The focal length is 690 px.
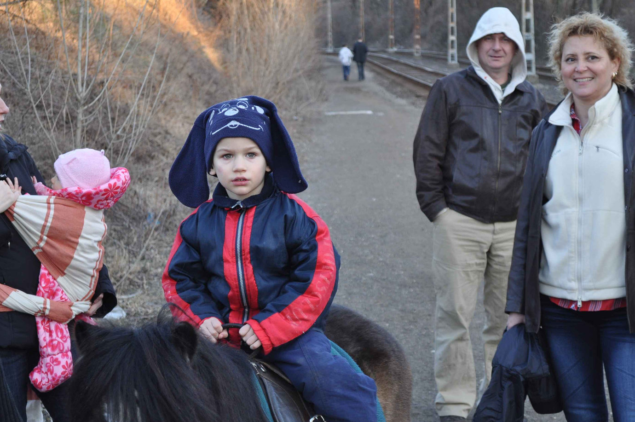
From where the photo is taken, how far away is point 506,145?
4.41 meters

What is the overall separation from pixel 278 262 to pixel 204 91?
51.9 feet

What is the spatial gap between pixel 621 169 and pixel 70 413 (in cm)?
250

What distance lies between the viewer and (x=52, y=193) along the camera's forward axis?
10.4ft

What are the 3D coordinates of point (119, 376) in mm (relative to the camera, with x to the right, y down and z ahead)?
(-567, 473, 1966)

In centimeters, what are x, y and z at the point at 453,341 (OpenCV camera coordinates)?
(91, 87, 460)

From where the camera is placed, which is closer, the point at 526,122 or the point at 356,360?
the point at 356,360

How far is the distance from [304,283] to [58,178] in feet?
4.49

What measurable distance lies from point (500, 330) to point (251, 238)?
8.80ft

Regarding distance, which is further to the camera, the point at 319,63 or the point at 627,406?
the point at 319,63

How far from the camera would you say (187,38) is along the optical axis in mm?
19296

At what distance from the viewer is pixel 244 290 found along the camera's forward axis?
2676mm

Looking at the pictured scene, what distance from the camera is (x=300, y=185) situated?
9.47 ft

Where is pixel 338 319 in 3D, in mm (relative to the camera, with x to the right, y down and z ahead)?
(105, 541, 3453)

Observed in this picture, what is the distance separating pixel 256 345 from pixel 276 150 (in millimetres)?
834

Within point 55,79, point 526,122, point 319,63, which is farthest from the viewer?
point 319,63

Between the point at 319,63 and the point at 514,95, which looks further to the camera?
the point at 319,63

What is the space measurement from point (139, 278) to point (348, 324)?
13.9 ft

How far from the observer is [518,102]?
14.7ft

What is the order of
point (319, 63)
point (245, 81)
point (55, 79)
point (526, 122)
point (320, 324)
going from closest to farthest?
point (320, 324)
point (526, 122)
point (55, 79)
point (245, 81)
point (319, 63)

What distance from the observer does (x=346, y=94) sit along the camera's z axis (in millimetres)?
30339

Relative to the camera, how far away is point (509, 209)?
4.50 metres

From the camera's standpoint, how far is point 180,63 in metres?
17.4
